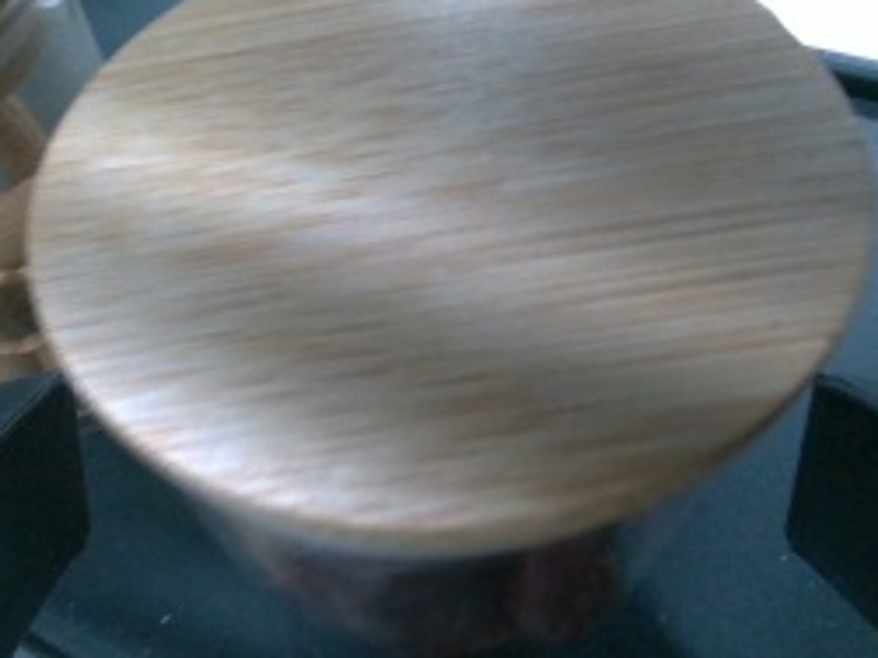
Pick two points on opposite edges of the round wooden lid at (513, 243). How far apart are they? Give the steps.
True size ≈ 6.4 cm
Edge pixels: (29, 243), (869, 243)
Size in the image = 869 - 29 = 840 px
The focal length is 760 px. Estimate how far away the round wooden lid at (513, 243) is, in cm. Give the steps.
Distance = focal length * true size / size in the image = 760 * 6.4 / 840 = 5.8 cm
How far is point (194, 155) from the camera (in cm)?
6.6
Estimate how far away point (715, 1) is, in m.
0.07
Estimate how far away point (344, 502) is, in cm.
4.8
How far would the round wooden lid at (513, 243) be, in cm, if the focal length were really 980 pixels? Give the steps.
Distance = focal length * true size / size in the image = 980 * 6.4 / 840 = 7.5 cm
